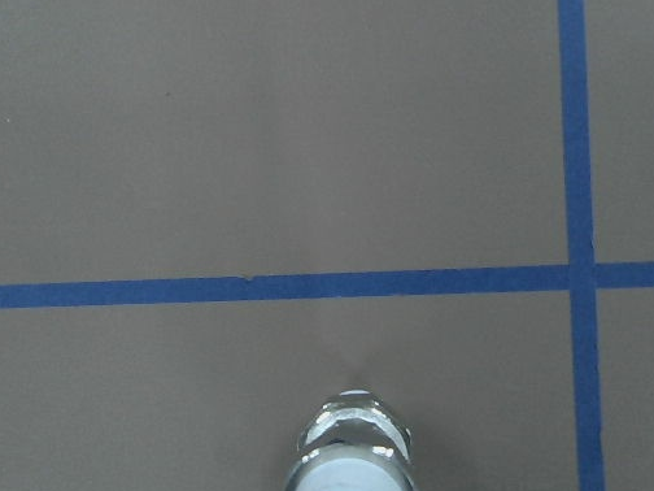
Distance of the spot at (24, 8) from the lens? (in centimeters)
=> It's 25.3cm away.
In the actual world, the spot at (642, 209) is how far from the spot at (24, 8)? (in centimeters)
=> About 26.7cm.
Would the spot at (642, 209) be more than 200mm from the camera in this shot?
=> yes
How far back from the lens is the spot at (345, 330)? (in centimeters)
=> 24.6cm or so.
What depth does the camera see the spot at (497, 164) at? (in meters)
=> Somewhere near 0.240m.
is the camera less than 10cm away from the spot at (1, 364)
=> no
